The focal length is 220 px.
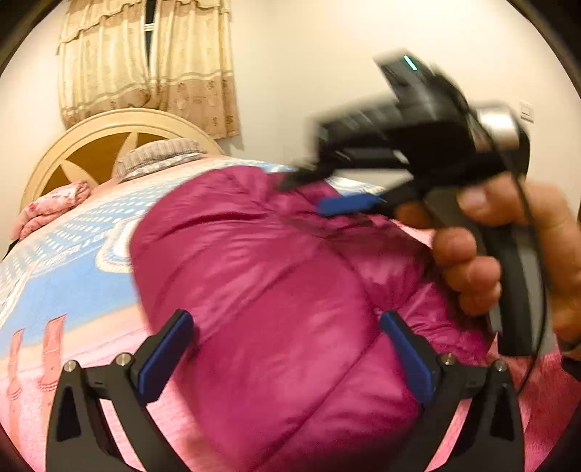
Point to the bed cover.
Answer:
[65, 261]

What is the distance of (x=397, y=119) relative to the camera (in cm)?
7.6

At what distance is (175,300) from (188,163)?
1.320 metres

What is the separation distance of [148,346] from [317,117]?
1.781 m

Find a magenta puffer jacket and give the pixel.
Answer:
(272, 261)

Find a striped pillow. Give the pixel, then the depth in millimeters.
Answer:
(156,160), 1180 millimeters

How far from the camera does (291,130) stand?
1.784 m

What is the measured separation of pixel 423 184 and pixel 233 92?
6.406 ft

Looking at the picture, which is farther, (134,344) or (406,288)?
(134,344)

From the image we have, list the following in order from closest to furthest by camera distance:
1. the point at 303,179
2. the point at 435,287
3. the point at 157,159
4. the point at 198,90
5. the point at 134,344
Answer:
the point at 435,287 < the point at 303,179 < the point at 134,344 < the point at 157,159 < the point at 198,90

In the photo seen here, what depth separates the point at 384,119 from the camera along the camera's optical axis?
3.15 inches

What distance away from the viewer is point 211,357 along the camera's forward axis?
0.327 feet

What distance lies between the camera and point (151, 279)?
155 mm

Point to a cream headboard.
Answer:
(94, 134)

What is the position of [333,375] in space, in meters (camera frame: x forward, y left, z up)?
(0.082, -0.021, -0.056)

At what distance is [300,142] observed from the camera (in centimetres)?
175.9

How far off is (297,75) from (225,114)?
68.1 centimetres

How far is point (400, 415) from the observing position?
0.206ft

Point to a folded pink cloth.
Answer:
(51,207)

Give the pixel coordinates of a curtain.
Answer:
(142, 66)

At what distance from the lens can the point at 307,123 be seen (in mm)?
1593

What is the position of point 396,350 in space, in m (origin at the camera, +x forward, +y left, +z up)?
(0.084, -0.051, -0.048)

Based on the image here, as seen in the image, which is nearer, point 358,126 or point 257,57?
point 358,126
